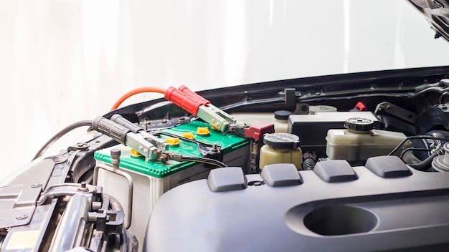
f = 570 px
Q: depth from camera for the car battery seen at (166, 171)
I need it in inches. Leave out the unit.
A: 36.3
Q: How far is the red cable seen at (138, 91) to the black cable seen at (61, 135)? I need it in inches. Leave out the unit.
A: 8.0
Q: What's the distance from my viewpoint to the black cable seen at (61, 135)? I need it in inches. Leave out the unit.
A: 46.4
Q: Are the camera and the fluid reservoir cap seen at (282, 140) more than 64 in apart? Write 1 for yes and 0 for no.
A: 0
